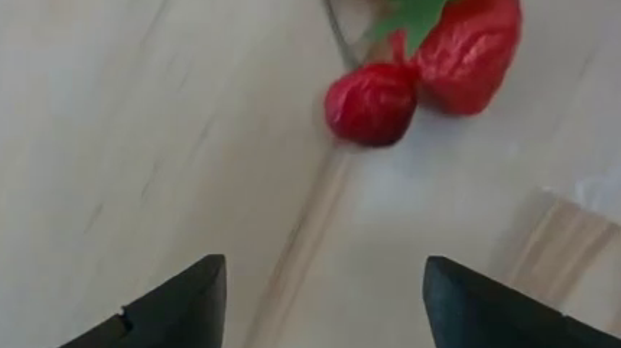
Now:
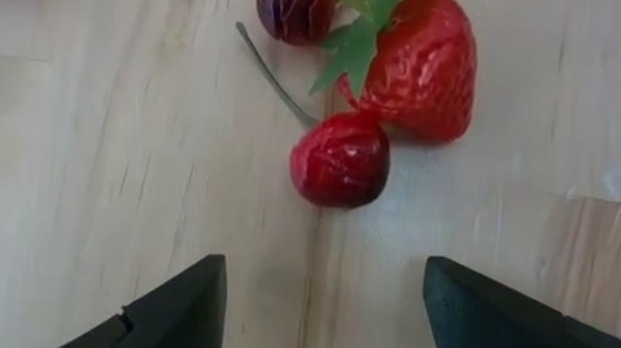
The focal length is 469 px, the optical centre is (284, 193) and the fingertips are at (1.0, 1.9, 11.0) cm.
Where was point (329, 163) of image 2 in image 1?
[363, 104]
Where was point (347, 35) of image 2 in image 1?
out of view
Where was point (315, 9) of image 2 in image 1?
out of view
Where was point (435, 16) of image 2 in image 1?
[498, 4]
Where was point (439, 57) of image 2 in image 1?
[489, 42]
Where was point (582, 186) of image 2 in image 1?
[558, 187]
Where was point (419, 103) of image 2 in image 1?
[457, 77]
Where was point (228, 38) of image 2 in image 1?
out of view
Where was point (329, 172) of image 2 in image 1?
[361, 112]
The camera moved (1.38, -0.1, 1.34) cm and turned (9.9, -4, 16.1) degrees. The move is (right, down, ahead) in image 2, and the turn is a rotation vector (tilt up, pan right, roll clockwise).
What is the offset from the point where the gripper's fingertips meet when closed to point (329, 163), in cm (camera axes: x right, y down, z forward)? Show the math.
Same point in image 1: (363, 104)
Lens distortion: small
With the camera's turn undone = (363, 104) rotated by (-9.9, 4, -16.1) degrees = (378, 162)
Parallax in x = 378 - 329 = 49 px
Pixels from centre = 378 - 284 = 94 px
Depth = (focal length · move right - pixels from centre · move ahead) / parallax = (469 · 1.38 - 94 · 1.34) / 49 = (647.22 - 125.96) / 49 = 521.26 / 49 = 10.6 cm
Right of the camera = (x - centre x) · depth / focal length = (329 - 284) · 10.6 / 469 = 1.0 cm
Down from the camera = (y - centre y) · depth / focal length = (163 - 193) · 10.6 / 469 = -0.7 cm
Offset = (right, down, depth) - fingertips = (1.0, -0.7, 10.6) - (1.0, 1.9, 11.0) = (0.0, -2.6, -0.4) cm
Would the fingertips close on that exact spot? no
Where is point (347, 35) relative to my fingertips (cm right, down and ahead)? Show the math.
Same point in image 1: out of view, so can't triangulate
Depth by eye ≈ 11.0 cm
Right of the camera = (x - centre x) · depth / focal length = (347 - 284) · 11.0 / 469 = 1.5 cm
Down from the camera = (y - centre y) · depth / focal length = (35 - 193) · 11.0 / 469 = -3.7 cm
Offset = (right, down, depth) - fingertips = (1.5, -3.7, 11.0) - (1.0, 1.9, 11.0) = (0.5, -5.6, 0.0) cm
Would the fingertips close on that exact spot? no
